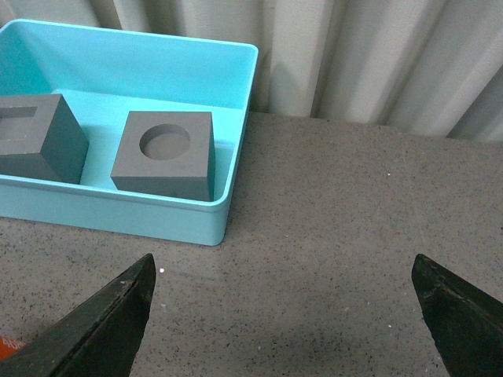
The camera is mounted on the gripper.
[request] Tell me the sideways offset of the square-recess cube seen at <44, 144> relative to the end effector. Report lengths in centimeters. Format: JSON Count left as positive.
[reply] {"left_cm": 21}
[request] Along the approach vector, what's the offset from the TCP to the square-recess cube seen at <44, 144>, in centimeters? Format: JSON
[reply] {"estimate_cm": 21}
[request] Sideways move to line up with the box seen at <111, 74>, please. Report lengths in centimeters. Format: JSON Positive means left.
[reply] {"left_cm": 21}
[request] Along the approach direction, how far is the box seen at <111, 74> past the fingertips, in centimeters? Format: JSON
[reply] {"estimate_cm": 38}
